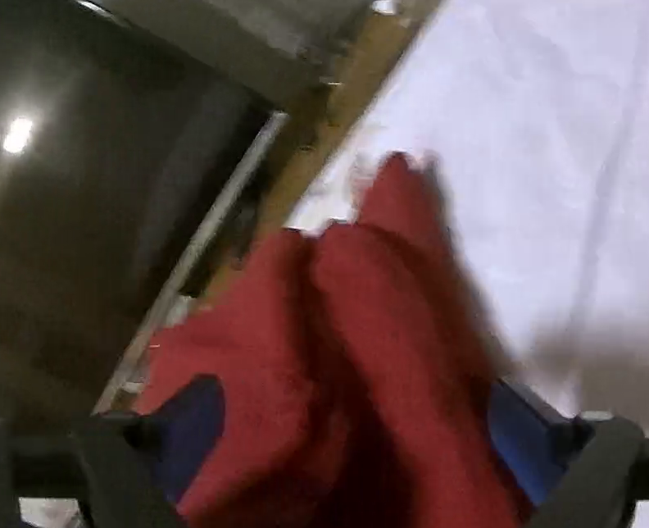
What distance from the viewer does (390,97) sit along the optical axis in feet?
1.350

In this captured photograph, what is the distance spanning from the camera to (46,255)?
1012 mm

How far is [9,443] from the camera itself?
3.26 inches

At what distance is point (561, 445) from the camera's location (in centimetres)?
9.7

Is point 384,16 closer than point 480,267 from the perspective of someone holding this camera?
No

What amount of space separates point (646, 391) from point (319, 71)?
94.4cm

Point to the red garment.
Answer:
[357,370]

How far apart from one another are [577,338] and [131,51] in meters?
0.823

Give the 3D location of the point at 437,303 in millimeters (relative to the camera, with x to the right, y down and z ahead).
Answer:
(41, 15, 222)

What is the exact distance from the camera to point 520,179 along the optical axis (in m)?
0.228

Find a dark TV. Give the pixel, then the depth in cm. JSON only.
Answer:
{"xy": [38, 189], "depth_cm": 94.0}

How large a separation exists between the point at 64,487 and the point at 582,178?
0.600 feet

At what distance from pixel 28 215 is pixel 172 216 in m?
0.263

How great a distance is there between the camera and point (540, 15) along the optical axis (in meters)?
0.269

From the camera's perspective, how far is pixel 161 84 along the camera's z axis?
33.86 inches

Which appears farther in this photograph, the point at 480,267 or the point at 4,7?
the point at 4,7

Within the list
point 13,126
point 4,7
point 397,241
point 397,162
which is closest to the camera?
point 397,241

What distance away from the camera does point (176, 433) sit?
107 mm

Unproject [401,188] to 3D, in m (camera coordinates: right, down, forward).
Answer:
(0.038, -0.037, 0.296)
